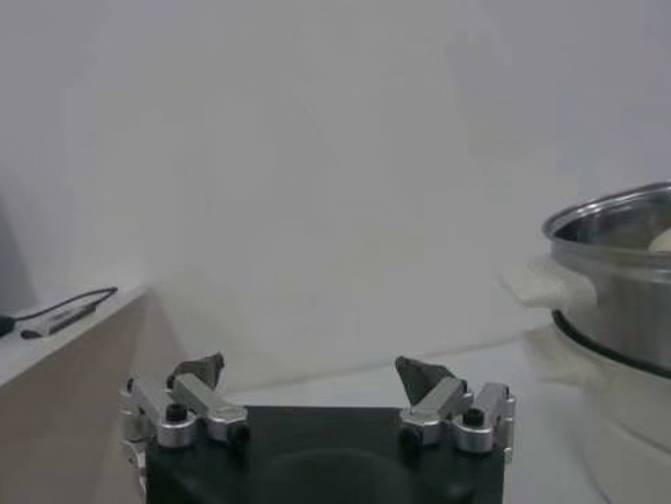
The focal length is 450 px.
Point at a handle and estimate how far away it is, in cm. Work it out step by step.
Location: (544, 285)
Endpoints: (499, 278), (593, 286)
Apparent size = sqrt((593 - 499)^2 + (286 - 278)^2) = 94 px
Physical size: about 6.6 cm
Distance = focal length * physical size / apparent size = 450 * 6.6 / 94 = 31.6 cm
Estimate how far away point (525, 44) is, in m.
0.587
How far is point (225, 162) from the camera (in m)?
0.665
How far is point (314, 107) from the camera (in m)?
0.636
